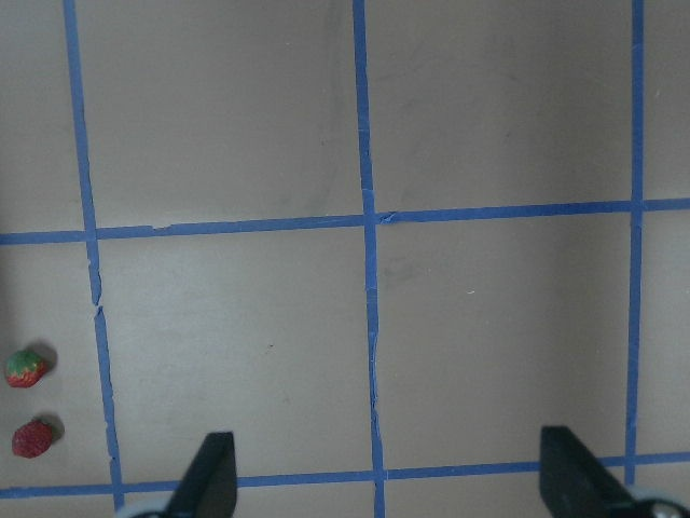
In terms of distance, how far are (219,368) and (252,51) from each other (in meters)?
0.277

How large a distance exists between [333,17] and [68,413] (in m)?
0.422

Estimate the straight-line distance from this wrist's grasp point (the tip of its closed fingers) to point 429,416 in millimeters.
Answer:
319

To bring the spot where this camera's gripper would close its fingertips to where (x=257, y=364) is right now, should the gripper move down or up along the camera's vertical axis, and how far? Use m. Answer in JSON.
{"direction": "down", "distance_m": 0.036}

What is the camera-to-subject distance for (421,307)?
0.449 metres

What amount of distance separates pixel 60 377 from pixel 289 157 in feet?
0.940

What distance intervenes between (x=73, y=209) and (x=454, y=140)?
0.335 metres

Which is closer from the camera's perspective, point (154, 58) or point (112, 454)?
point (154, 58)

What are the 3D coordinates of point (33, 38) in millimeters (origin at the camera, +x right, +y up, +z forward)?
(-262, 186, 417)

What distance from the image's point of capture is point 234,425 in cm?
46.0

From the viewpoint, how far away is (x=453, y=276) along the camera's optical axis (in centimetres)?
44.6

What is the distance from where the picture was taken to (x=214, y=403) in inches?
17.98

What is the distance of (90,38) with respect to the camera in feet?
1.370

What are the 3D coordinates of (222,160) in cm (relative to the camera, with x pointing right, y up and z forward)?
(-10.7, 8.6, 43.1)

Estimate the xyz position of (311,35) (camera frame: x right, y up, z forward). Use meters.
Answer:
(-0.030, 0.189, 0.419)

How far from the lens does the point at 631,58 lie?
423 mm

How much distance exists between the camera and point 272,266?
0.443 meters

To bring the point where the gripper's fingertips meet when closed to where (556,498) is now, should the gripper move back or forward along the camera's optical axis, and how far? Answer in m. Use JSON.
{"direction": "back", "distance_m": 0.026}

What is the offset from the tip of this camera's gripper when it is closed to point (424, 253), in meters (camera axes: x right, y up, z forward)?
(0.056, 0.064, 0.282)

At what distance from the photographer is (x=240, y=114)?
427mm

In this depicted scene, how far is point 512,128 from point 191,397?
1.217 feet

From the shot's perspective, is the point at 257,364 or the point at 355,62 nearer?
the point at 355,62

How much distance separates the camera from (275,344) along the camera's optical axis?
451 mm

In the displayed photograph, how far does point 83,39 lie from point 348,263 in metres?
0.292
